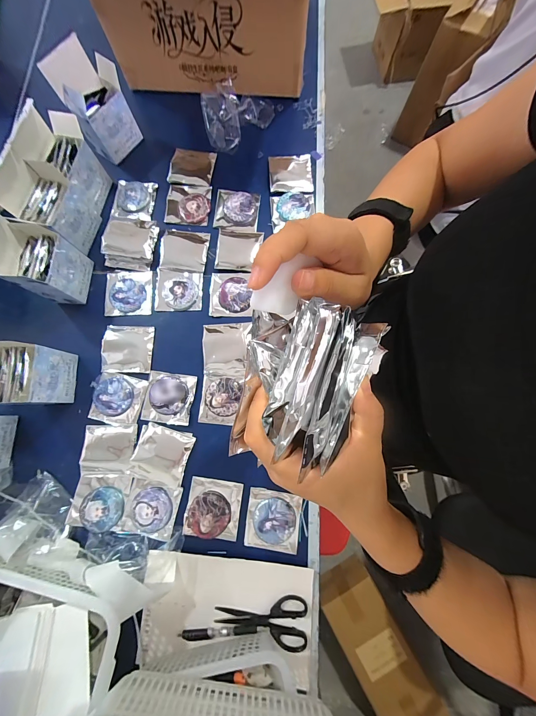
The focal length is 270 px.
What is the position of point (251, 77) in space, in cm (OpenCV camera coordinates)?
(-3.9, -64.6, 61.1)

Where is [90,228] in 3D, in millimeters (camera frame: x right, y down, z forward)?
(-382, -279, 566)

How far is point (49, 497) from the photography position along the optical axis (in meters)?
0.484

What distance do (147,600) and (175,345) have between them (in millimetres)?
412

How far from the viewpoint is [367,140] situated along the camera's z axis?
5.000ft

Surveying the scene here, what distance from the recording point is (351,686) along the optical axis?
103.8 cm

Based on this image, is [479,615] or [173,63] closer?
[479,615]

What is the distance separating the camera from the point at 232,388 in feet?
1.676

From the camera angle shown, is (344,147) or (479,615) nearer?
(479,615)

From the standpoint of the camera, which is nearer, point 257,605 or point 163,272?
point 257,605

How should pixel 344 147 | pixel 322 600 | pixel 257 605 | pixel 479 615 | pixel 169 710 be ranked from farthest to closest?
pixel 344 147
pixel 322 600
pixel 257 605
pixel 169 710
pixel 479 615

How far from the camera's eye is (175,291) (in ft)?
1.794

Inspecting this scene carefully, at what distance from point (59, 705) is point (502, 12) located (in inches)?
90.86

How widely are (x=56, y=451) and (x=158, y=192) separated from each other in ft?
1.943

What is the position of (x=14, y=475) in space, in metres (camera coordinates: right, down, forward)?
(-0.484, 0.224, 0.503)

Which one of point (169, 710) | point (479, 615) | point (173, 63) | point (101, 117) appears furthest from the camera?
point (173, 63)

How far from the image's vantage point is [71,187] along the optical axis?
1.667 ft

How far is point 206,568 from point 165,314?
47.1 cm

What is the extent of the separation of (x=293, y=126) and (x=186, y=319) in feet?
1.734

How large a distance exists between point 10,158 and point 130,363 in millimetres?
397

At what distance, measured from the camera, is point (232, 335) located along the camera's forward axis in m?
0.525

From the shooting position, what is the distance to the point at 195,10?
51.2 cm

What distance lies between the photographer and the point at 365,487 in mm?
177
